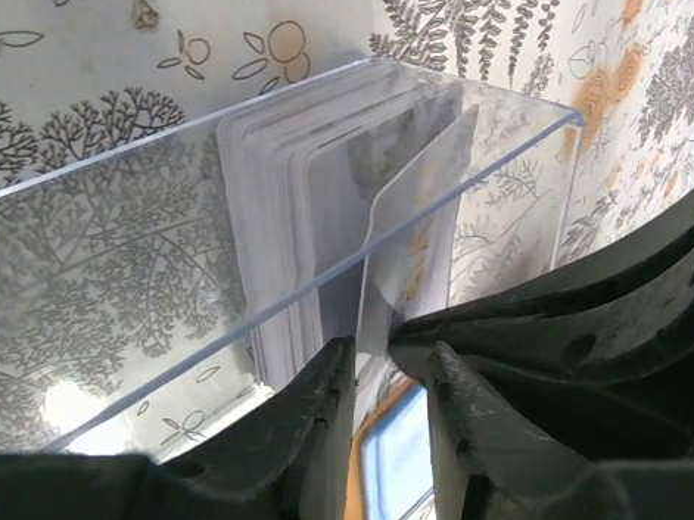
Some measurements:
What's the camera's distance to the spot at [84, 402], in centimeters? 15.2cm
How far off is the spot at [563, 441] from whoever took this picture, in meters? 0.135m
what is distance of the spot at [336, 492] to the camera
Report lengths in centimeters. 10.2cm
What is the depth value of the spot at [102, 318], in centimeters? 14.7cm
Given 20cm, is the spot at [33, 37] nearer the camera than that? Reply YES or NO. YES
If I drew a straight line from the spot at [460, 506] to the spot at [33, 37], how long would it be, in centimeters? 10.4cm
